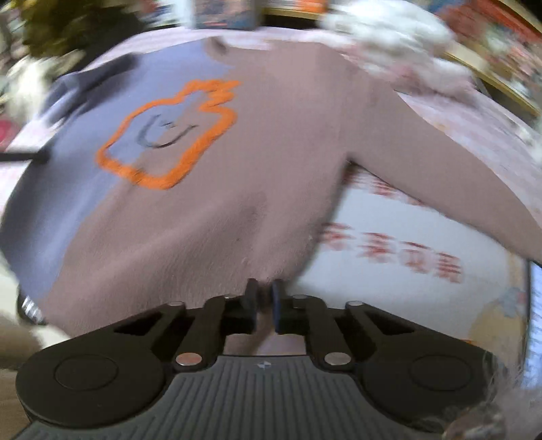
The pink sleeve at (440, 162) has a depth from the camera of 21.1 centimetres.
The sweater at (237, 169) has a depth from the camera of 19.4 centimetres.
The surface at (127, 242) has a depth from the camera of 15.7 centimetres.
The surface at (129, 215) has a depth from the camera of 17.1 centimetres.
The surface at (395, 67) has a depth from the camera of 24.8 centimetres.
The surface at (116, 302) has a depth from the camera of 12.9 centimetres.
